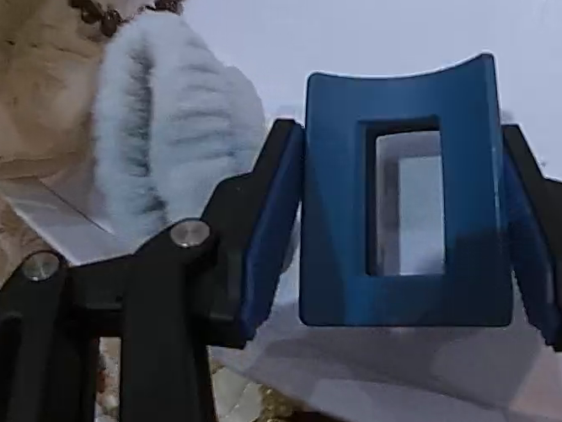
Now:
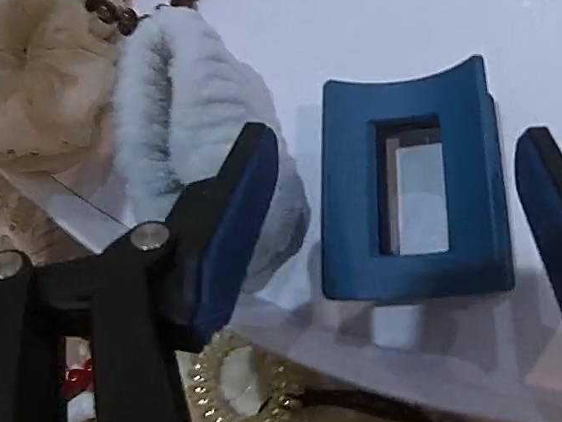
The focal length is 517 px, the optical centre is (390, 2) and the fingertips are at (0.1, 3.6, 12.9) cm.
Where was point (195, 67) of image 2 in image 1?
[177, 77]
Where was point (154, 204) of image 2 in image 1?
[135, 222]
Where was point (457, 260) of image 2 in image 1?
[456, 281]
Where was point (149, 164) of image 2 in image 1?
[129, 179]
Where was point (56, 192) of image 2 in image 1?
[41, 200]
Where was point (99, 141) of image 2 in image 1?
[85, 148]
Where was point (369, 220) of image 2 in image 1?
[356, 234]
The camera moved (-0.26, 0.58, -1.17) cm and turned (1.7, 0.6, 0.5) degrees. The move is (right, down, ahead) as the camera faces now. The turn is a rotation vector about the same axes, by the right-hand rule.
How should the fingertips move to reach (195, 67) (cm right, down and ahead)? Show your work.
In image 1: (177, 77)
Lens distortion: large, but it mostly cancels out here
With the camera's turn undone = (177, 77) rotated by (-1.7, -0.6, -0.5) degrees = (170, 95)
Shift in y = 95 - 67 = 28 px
Pixels from centre = 95 - 2 = 93 px
Depth = (focal length · move down - pixels from centre · move ahead) / shift = (517 · 0.58 - 93 · (-1.17)) / 28 = (299.86 - (-108.81)) / 28 = 408.67 / 28 = 14.6 cm
Right of the camera ≈ -5.8 cm
Down from the camera ≈ 1.9 cm
Offset = (right, down, depth) - fingertips = (-5.8, 1.9, 14.6) - (0.1, 3.6, 12.9) = (-5.9, -1.7, 1.7) cm
Is that point where the fingertips would close? no
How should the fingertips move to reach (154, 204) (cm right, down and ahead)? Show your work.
In image 1: (135, 222)
Lens distortion: too large to triangulate
Depth by eye ≈ 12.6 cm
Right of the camera ≈ -6.6 cm
Down from the camera ≈ 5.6 cm
Offset = (right, down, depth) - fingertips = (-6.6, 5.6, 12.6) - (0.1, 3.6, 12.9) = (-6.7, 2.0, -0.3) cm
Is that point where the fingertips would close? no
